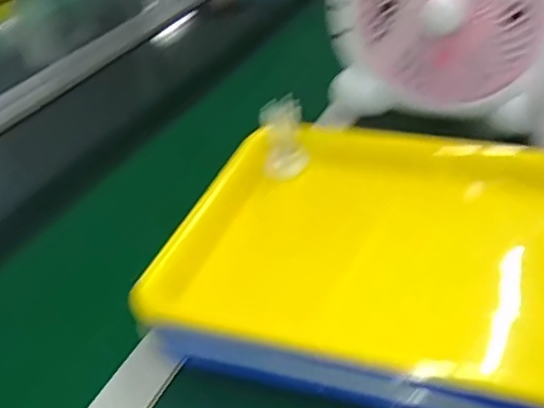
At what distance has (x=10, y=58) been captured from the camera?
4.571ft

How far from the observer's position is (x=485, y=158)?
488 mm

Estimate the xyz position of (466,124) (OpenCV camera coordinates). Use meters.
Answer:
(0.202, -0.082, 0.633)

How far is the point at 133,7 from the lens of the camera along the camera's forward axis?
4.995 ft

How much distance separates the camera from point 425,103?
2.098 ft

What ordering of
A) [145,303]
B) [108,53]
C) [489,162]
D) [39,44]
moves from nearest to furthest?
[145,303], [489,162], [108,53], [39,44]

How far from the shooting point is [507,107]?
0.586 m

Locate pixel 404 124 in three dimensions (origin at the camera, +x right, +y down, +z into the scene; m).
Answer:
(0.145, -0.087, 0.669)

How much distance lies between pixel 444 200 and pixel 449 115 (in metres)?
0.152

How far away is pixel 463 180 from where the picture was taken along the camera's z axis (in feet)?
1.649

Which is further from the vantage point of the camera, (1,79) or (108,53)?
(1,79)

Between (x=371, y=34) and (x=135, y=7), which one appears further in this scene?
(x=135, y=7)

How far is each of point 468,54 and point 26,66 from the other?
1.134m

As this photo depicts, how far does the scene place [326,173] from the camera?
54.1 cm

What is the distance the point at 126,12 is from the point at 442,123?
1.087 m

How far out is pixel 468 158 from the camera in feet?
1.618

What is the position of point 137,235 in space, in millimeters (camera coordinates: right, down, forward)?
(-150, 36, 686)

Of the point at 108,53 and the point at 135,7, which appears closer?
the point at 108,53

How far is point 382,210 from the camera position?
0.539m

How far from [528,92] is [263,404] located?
365mm

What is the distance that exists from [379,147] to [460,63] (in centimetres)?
15.0

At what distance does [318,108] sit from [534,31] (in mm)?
231

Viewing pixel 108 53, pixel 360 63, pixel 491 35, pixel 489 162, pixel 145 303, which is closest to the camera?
pixel 145 303
